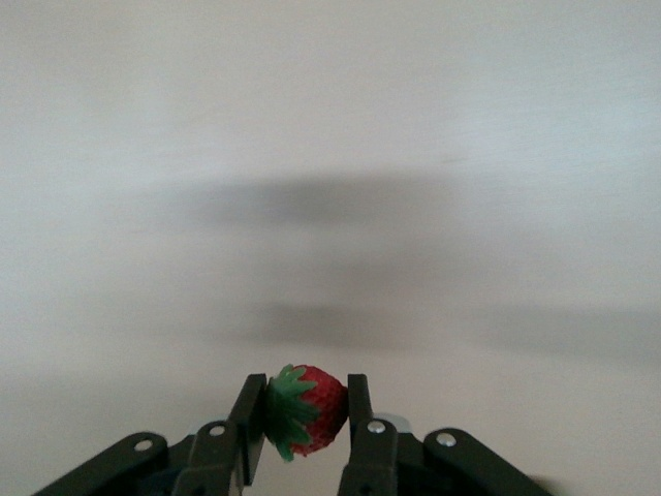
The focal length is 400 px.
Prompt: Now find how far the point at [578, 62] is from the point at [91, 133]. In inches, please. Reply in plain English.
Response: It's about 12.9 in.

Prompt: So is the point at [627, 405] further from the camera than 5 in, would you say?
Response: yes

Prompt: I'd like the distance from the camera to the point at [126, 288]. In inches, please. Reply in plain English.
Response: Close to 12.6 in.

Prompt: Please estimate how far the point at [30, 390] lies from the point at [627, 405]. In inches, please. Reply in plain English.
Response: They're about 18.9 in apart.

